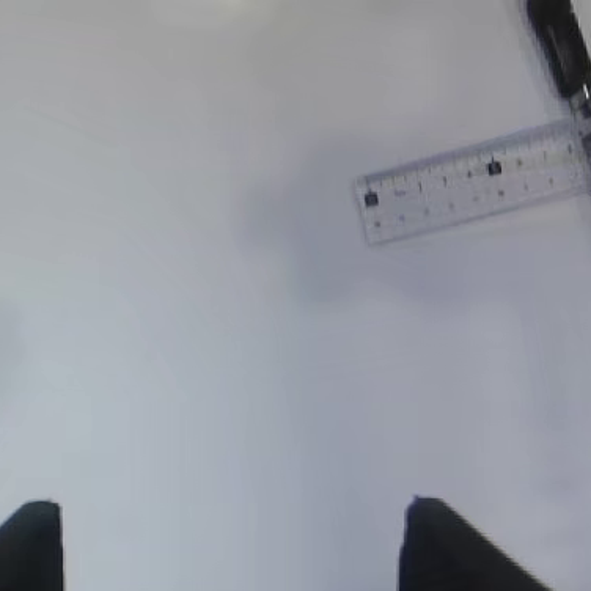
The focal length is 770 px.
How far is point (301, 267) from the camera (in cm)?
31.6
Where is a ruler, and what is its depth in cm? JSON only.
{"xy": [536, 165], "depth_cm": 31.7}
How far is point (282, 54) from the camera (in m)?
0.32
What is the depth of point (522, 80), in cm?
32.2
